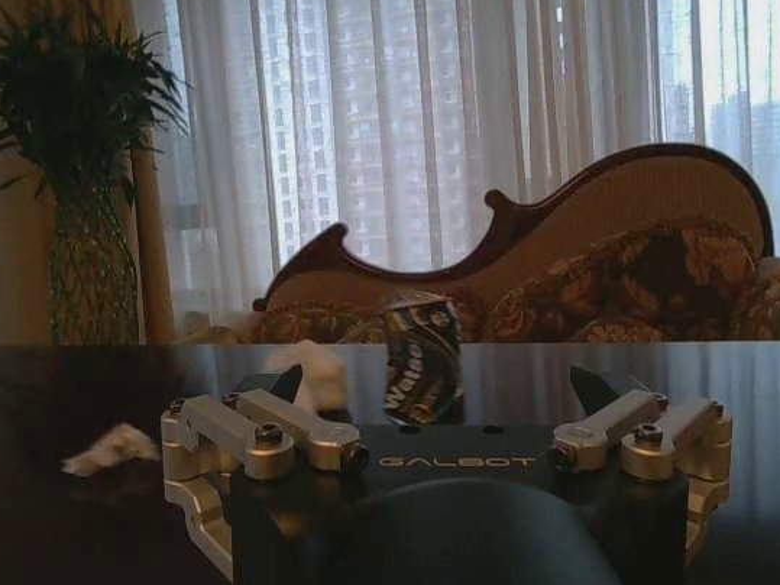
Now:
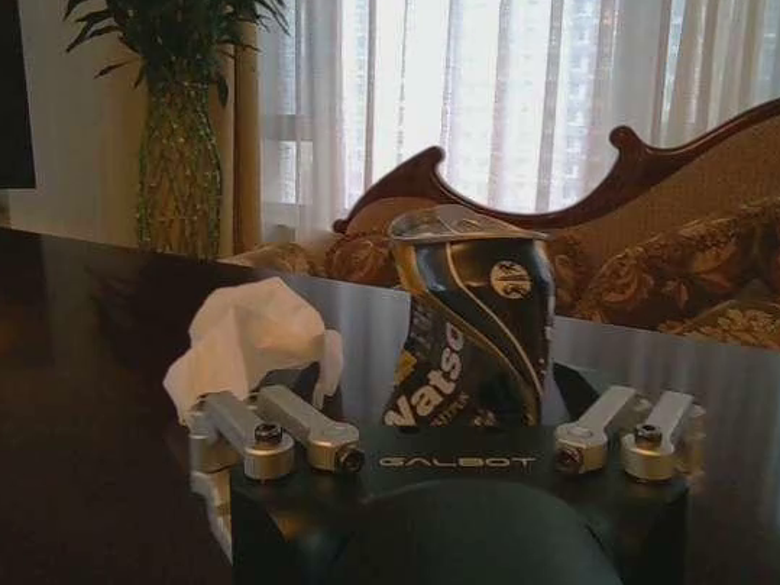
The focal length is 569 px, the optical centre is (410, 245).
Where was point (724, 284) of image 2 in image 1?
[587, 308]
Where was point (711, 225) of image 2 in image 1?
[571, 262]
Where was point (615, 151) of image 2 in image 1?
[491, 211]
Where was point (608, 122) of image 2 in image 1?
[482, 189]
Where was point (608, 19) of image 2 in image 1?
[470, 104]
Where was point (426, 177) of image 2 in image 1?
[334, 251]
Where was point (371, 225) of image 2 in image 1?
[289, 300]
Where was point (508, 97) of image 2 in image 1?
[395, 172]
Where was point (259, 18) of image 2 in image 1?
[158, 122]
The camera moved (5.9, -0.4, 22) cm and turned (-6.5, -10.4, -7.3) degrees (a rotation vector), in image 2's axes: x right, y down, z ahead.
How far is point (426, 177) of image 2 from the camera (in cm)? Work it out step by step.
In image 1: (334, 251)
Lens distortion: small
With the camera's turn undone = (334, 251) rotated by (6.5, 10.4, 7.3) degrees = (441, 183)
Parallax in x = 441 - 426 = 15 px
Pixels from centre = 441 - 410 = 31 px
Depth = (focal length × move right - pixels from centre × move ahead) / parallax = (569 × 5.9 - 31 × 22) / 15 = (3357.1 - 682) / 15 = 2675.1 / 15 = 178.3 cm
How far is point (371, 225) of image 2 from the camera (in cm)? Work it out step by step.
In image 1: (289, 300)
Lens distortion: small
With the camera's turn undone = (289, 300) rotated by (6.5, 10.4, 7.3) degrees = (392, 226)
Parallax in x = 392 - 371 = 21 px
Pixels from centre = 392 - 410 = -18 px
Depth = (focal length × move right - pixels from centre × move ahead) / parallax = (569 × 5.9 - (-18) × 22) / 21 = (3357.1 - (-396)) / 21 = 3753.1 / 21 = 178.7 cm
